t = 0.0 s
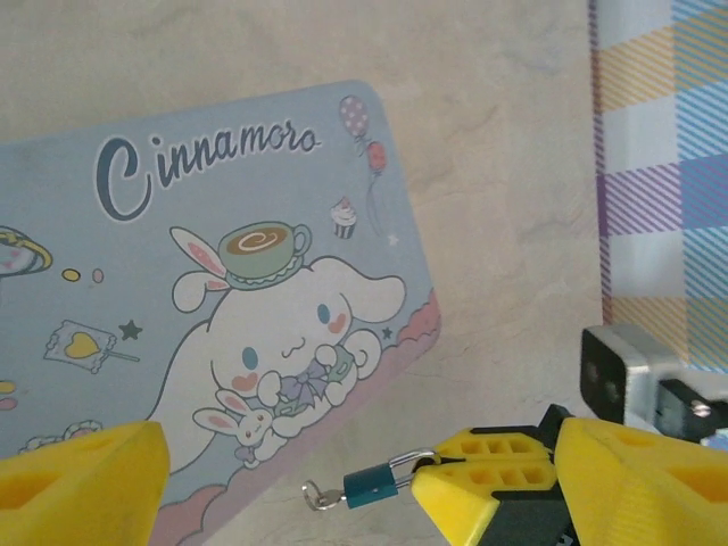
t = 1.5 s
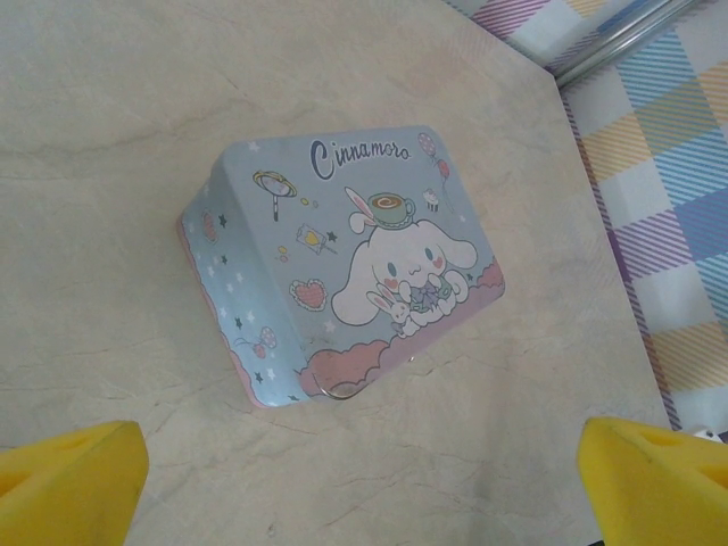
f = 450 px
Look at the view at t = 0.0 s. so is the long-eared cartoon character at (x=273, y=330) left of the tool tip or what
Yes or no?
yes

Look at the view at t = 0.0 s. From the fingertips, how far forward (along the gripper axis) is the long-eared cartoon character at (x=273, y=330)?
Approx. 6.7 cm.

